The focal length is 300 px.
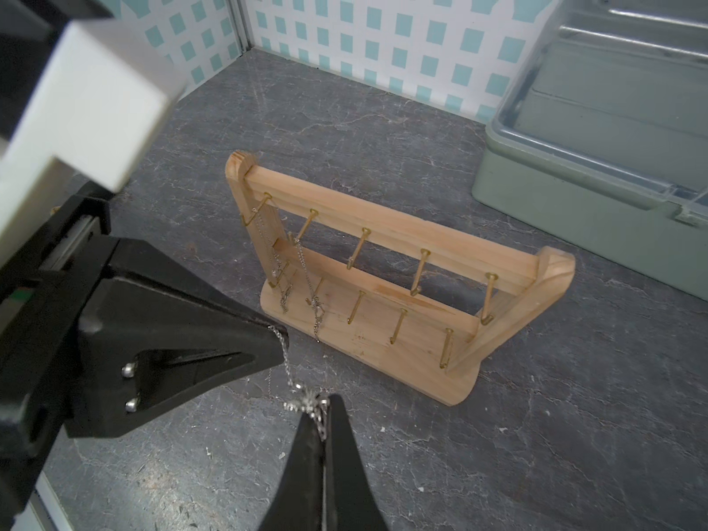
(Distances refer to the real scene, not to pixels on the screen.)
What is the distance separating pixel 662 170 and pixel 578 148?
0.066 m

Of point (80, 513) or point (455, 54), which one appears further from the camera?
point (455, 54)

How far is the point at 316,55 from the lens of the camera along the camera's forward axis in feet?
2.137

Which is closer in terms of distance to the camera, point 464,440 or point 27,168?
point 27,168

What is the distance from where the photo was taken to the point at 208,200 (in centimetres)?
44.5

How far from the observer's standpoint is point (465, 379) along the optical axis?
31.6cm

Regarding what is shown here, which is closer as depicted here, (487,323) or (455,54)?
(487,323)

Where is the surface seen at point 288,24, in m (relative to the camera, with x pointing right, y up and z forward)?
(-0.148, 0.500, 0.634)

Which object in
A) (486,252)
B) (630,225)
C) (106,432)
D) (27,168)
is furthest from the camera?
(630,225)

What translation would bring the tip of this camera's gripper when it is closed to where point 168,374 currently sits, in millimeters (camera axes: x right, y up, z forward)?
(-74, 2, 32)

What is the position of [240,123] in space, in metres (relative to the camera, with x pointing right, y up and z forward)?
(-0.216, 0.252, 0.537)

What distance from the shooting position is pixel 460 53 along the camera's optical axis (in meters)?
0.507

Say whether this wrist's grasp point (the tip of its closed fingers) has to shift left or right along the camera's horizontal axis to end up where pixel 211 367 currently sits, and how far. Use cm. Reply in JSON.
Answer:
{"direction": "left", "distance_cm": 5.6}

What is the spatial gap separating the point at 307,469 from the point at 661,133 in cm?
39.0

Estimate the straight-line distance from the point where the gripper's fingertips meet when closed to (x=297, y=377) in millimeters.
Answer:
243

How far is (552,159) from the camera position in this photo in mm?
323

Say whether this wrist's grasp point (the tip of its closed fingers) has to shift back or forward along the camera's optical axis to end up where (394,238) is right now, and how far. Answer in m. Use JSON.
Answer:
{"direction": "forward", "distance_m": 0.104}

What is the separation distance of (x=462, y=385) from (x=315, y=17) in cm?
67.4

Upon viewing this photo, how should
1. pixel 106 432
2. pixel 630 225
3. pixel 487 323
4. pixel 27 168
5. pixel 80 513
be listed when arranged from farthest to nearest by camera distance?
pixel 630 225
pixel 80 513
pixel 487 323
pixel 106 432
pixel 27 168

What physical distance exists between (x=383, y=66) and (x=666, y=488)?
0.655m

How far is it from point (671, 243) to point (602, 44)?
195mm

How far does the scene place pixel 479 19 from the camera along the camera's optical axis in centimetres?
46.4

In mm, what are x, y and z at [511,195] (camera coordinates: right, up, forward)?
(192, 82, 391)

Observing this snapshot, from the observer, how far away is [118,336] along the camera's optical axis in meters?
0.090

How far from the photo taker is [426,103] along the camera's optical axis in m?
0.594

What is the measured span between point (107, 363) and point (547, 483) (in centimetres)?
35.1

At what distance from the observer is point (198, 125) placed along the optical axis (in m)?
0.536
